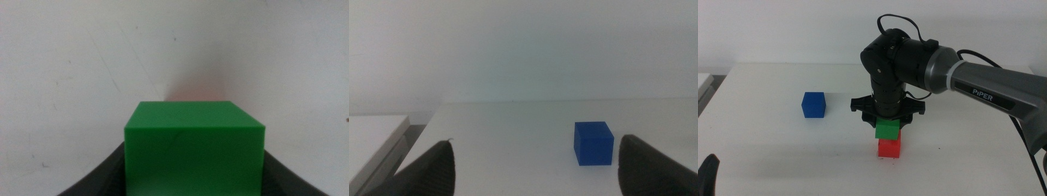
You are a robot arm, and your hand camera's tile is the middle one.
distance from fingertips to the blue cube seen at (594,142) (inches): 12.3
